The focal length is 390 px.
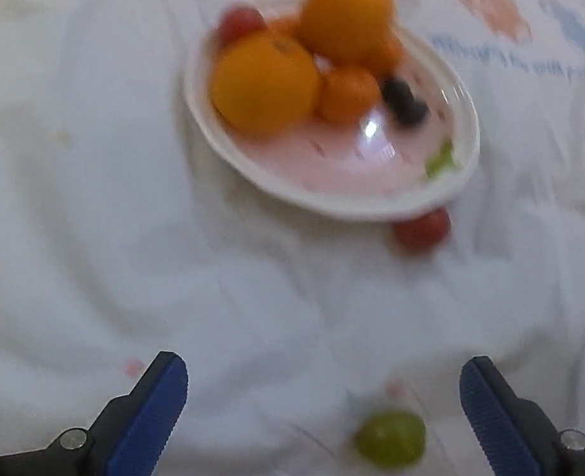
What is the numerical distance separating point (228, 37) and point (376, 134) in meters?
0.12

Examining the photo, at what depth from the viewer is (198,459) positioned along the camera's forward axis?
0.495ft

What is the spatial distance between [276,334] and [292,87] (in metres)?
0.13

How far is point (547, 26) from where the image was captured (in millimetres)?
359

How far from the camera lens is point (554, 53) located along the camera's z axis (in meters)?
0.34

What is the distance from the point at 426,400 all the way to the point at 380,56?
22.4cm

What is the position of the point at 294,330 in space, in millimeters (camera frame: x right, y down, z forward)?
(1, 46, 192)

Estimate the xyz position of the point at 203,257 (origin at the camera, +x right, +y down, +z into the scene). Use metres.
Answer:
(-0.045, 0.010, 0.196)

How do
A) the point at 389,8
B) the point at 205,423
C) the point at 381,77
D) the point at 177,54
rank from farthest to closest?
1. the point at 381,77
2. the point at 177,54
3. the point at 389,8
4. the point at 205,423

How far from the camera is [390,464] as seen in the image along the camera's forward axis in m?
0.15

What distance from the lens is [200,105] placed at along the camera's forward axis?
0.682 feet

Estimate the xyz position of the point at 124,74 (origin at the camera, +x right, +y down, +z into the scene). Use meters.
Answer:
(-0.108, -0.104, 0.217)

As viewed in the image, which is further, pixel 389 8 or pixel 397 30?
pixel 397 30

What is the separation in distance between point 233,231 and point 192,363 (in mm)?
72

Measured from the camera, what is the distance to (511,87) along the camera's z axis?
298 millimetres

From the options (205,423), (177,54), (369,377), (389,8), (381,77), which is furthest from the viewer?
(381,77)

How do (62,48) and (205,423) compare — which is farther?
(62,48)

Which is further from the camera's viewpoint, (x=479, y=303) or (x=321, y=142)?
(x=321, y=142)

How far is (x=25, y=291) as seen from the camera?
0.16 m

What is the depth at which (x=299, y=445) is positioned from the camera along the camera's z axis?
0.16 meters

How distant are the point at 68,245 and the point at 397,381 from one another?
0.18 m

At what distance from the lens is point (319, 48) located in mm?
222

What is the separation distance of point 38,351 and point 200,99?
15.9 centimetres
